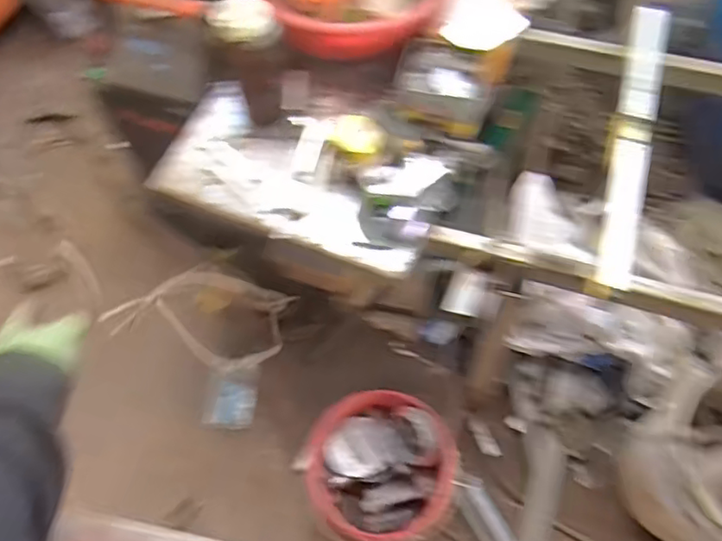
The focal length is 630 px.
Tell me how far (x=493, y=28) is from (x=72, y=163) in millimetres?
1188

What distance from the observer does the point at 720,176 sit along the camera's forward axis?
1.413 metres

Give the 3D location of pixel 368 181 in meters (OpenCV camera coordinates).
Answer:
(0.011, -0.131, 0.914)

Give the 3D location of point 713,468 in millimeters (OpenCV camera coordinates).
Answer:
(551, 307, 993)

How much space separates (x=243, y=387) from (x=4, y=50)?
1301 mm

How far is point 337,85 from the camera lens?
1.058 meters

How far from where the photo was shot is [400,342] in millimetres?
1451

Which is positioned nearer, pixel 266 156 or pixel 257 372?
pixel 266 156

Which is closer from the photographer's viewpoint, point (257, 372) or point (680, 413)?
point (680, 413)

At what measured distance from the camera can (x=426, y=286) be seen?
135.8cm

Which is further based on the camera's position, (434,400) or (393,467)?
(434,400)

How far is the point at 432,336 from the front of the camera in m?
1.417

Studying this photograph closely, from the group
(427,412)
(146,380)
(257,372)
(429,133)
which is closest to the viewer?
(429,133)

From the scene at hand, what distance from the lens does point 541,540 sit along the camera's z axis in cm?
127.9

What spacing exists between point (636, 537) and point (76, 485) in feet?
3.599

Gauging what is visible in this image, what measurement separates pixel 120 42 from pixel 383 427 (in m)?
0.890

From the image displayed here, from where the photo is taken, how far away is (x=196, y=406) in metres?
1.329

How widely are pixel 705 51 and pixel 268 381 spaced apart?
1.186 meters

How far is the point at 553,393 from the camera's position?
132.8 centimetres

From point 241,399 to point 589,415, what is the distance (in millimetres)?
745

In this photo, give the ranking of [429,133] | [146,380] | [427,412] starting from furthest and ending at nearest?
[146,380]
[427,412]
[429,133]

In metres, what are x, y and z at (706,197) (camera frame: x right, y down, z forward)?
(0.808, -0.172, 1.452)

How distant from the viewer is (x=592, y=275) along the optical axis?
859 millimetres
